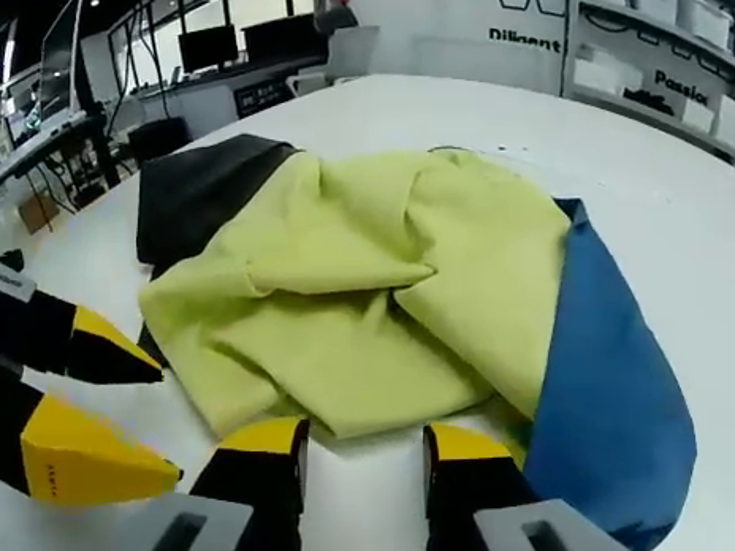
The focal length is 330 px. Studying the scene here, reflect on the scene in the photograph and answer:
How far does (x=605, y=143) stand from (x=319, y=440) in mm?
589

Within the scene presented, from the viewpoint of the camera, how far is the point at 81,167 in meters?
2.780

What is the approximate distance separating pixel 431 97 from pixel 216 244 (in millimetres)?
589

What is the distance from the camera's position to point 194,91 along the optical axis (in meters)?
1.738

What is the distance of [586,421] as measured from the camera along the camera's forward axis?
0.095 meters

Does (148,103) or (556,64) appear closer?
(556,64)

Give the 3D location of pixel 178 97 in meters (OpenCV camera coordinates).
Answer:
(-1.316, -1.248, 1.819)

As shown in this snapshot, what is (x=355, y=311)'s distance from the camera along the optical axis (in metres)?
0.174

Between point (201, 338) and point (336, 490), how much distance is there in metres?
0.101

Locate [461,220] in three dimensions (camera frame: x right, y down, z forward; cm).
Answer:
(5.8, -3.3, 19.7)

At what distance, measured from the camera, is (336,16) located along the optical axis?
73.86 inches

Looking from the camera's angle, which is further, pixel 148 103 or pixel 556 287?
pixel 148 103

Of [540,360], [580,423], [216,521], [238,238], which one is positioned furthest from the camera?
[238,238]

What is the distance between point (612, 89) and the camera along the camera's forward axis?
4.236ft

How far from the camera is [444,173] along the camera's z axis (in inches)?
8.65

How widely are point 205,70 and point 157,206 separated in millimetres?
2784

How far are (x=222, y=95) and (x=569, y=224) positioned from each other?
210.9cm

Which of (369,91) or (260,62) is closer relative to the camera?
(369,91)

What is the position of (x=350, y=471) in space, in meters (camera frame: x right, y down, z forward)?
(-0.006, 0.077, 0.115)

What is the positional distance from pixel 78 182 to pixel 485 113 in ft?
13.700

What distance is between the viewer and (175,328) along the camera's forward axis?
156 mm

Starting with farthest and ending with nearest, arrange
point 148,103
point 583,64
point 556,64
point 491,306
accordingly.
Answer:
point 148,103, point 556,64, point 583,64, point 491,306

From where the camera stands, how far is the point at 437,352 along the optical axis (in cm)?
15.1
